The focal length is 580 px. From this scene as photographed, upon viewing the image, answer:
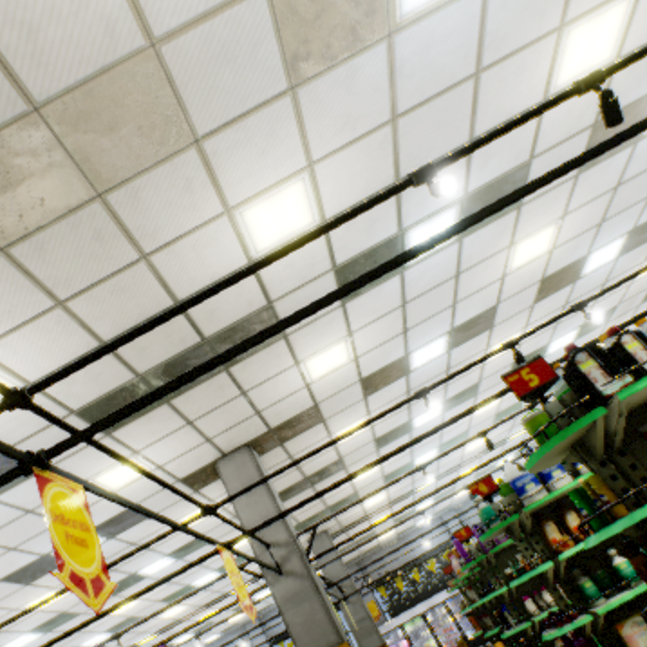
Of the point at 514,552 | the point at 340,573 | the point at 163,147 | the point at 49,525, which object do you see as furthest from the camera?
the point at 340,573

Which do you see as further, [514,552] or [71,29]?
[514,552]

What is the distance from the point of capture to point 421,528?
27299 millimetres

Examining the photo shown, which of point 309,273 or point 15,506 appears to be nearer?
point 309,273

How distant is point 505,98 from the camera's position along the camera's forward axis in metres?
6.13

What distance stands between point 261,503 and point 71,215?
6343 mm

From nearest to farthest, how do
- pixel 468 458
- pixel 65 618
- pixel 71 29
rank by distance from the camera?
pixel 71 29
pixel 65 618
pixel 468 458

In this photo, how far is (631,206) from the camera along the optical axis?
32.5 feet

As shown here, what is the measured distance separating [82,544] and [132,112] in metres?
2.93

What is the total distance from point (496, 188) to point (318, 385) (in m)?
3.98

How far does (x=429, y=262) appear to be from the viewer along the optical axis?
8042 mm

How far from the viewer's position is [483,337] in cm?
1136

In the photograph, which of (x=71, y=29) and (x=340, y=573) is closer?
(x=71, y=29)

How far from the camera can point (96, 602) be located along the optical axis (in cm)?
288

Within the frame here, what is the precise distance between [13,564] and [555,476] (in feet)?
27.5

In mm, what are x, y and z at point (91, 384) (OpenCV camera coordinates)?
(-2665, 691, 6300)

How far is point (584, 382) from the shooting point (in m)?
4.12

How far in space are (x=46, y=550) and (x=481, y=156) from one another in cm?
894

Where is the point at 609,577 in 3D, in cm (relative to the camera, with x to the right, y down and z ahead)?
(322, 291, 712)

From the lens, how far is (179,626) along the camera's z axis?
64.3 ft

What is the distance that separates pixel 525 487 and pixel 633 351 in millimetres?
3466

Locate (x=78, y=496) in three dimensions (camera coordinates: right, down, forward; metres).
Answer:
(-1.48, 1.04, 3.31)

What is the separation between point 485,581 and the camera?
14.0 metres
